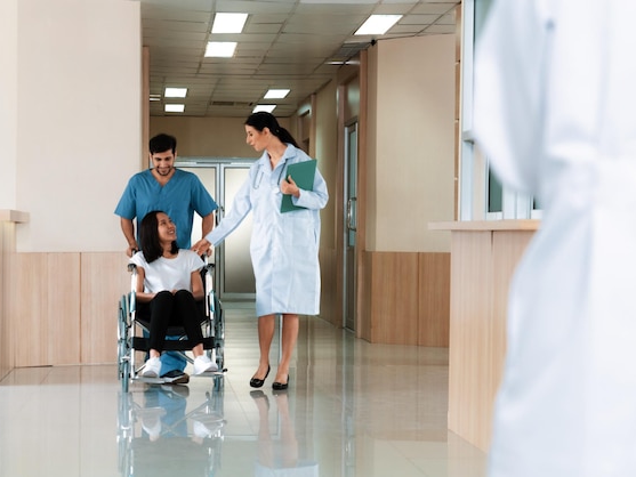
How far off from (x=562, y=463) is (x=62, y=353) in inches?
261

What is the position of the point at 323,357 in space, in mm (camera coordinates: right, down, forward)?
(43, 900, 8032)

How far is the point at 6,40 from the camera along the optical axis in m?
7.27

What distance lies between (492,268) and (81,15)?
4476mm

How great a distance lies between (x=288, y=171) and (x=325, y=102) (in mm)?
6966

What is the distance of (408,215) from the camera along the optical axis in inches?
369

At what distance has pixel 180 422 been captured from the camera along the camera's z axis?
4946mm

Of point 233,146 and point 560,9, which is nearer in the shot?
point 560,9

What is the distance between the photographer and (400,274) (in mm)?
9329

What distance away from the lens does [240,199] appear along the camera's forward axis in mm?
6124

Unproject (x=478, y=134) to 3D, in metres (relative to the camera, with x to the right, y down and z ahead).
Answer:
(0.17, -0.11, 1.14)

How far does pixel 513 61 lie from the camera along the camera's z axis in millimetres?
1114

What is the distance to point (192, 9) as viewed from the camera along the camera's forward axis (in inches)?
331

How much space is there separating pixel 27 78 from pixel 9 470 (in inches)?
162

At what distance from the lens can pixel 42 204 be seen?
7366 mm

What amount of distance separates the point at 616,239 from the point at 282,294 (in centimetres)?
495

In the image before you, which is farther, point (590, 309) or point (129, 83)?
point (129, 83)

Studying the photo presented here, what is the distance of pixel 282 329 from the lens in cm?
614

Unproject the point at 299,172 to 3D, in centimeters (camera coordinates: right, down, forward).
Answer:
(-10, -36, 580)

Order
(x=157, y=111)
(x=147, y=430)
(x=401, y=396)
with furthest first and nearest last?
1. (x=157, y=111)
2. (x=401, y=396)
3. (x=147, y=430)

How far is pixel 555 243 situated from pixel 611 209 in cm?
6

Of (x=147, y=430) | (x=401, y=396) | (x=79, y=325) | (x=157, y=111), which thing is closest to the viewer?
(x=147, y=430)
